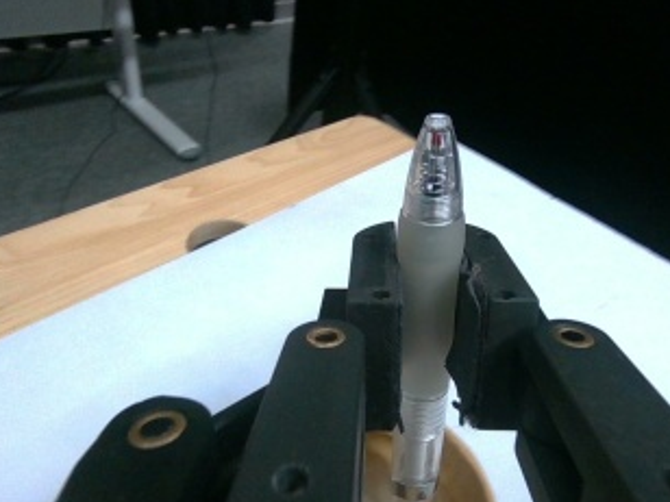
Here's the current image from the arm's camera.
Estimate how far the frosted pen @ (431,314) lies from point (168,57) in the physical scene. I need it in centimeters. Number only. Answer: 213
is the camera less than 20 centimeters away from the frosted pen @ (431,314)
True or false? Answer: True.
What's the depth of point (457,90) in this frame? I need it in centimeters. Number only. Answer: 114
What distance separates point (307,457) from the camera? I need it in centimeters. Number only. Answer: 5
